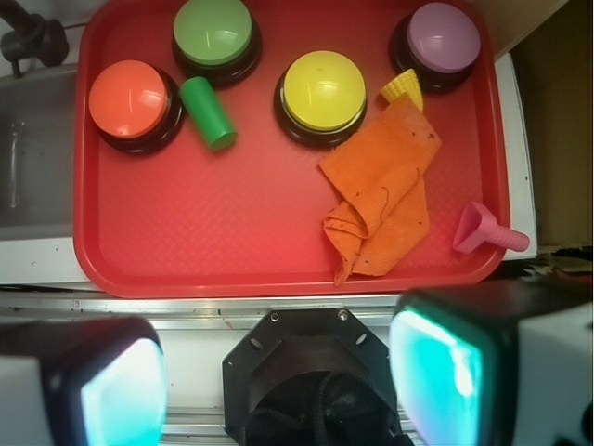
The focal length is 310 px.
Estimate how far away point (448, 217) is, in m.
0.29
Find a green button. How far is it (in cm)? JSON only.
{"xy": [213, 32], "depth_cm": 26.0}
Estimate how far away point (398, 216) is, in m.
0.28
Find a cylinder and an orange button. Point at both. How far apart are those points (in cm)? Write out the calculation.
Cylinder: pixel (208, 113), depth ~ 26.1 cm
Orange button: pixel (129, 98), depth ~ 25.8 cm
Difference across the image ~ 7.1 cm
Depth difference = 26.1 - 25.8 = 0.3 cm
Straight-line distance = sqrt(difference across the image**2 + depth difference**2) = sqrt(7.1**2 + 0.3**2) = 7.1 cm
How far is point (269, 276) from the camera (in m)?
0.28
